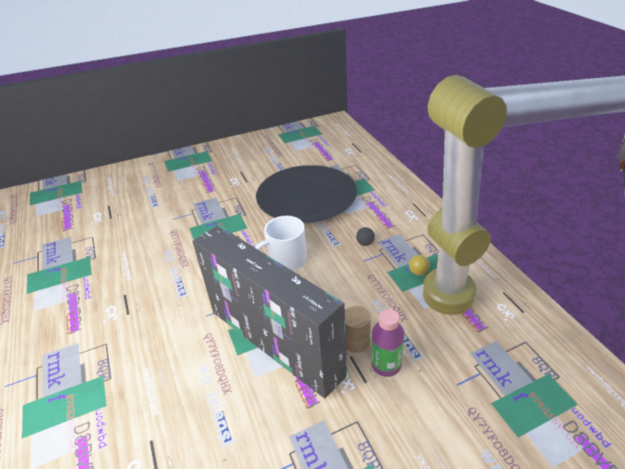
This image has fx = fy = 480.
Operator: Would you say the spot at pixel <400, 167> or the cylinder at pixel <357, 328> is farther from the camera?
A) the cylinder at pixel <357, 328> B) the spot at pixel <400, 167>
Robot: B
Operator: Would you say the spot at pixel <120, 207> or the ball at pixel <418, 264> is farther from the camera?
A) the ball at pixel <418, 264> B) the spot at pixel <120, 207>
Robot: B
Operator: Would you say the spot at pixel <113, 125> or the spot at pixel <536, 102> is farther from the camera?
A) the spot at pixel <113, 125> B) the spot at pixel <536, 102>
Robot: A
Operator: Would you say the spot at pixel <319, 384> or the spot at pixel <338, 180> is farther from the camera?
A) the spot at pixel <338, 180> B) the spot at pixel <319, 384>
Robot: A
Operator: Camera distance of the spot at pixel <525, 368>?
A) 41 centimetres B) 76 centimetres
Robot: B
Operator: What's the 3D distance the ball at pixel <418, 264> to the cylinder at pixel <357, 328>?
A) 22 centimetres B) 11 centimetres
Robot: A
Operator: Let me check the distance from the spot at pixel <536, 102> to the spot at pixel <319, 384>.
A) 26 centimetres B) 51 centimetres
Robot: B
